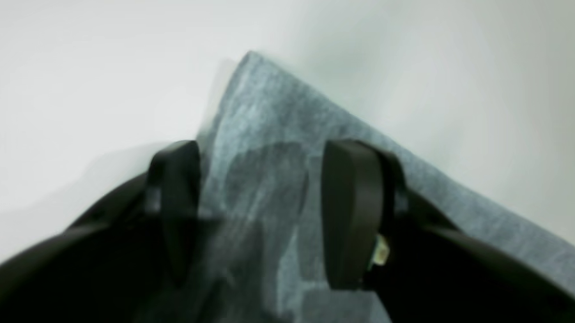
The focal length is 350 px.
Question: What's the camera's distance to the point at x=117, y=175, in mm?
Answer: 133 mm or so.

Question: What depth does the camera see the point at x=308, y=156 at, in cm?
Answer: Somewhere near 13.8 cm.

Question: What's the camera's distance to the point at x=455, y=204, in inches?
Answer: 7.3 in from the camera.

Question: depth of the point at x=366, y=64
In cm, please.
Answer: Roughly 17.5 cm from the viewpoint.

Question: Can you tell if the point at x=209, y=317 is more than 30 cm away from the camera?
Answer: no

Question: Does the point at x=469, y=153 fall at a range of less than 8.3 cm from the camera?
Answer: no

